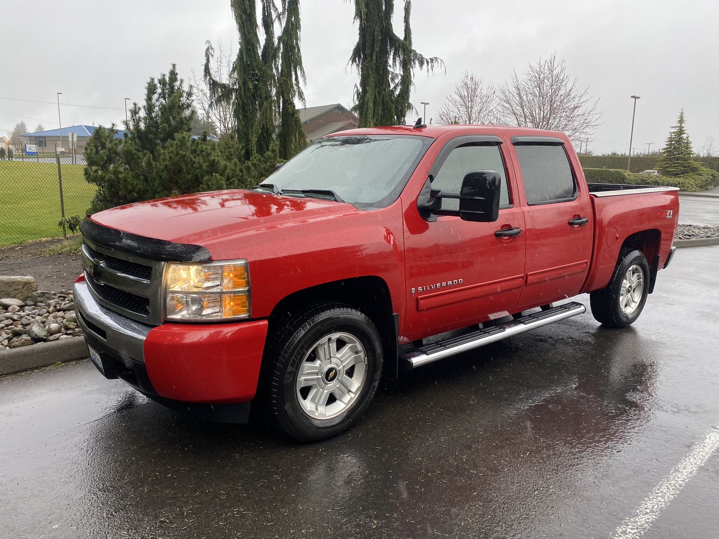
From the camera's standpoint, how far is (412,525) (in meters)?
2.77

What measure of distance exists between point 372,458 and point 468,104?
40040 millimetres

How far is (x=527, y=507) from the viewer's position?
115 inches

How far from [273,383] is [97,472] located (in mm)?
1084

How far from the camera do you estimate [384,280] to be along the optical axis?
11.9ft

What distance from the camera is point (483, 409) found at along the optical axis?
13.4 ft

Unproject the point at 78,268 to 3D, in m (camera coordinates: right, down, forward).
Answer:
(-3.88, -0.01, 8.01)

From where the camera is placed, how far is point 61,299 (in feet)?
20.5

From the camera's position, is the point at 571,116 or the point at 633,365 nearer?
the point at 633,365

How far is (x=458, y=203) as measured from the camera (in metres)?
4.14

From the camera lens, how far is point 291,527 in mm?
2752

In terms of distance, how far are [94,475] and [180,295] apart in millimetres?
1133

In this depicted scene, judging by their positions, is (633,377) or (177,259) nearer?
(177,259)

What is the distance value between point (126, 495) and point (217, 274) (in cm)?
124

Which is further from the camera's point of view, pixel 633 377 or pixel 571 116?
pixel 571 116

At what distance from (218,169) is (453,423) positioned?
214 inches

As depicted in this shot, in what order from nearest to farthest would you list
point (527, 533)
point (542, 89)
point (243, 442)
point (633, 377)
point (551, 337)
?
point (527, 533) → point (243, 442) → point (633, 377) → point (551, 337) → point (542, 89)

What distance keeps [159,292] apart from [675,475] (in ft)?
9.90

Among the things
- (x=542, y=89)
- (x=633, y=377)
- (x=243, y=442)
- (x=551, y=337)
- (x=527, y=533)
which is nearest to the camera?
(x=527, y=533)

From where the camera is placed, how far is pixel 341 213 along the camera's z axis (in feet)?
11.7

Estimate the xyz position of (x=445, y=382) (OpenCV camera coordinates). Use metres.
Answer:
(0.69, 0.90, 4.61)

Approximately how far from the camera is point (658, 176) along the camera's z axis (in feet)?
127

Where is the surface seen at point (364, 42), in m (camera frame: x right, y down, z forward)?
(0.14, -5.82, 14.89)
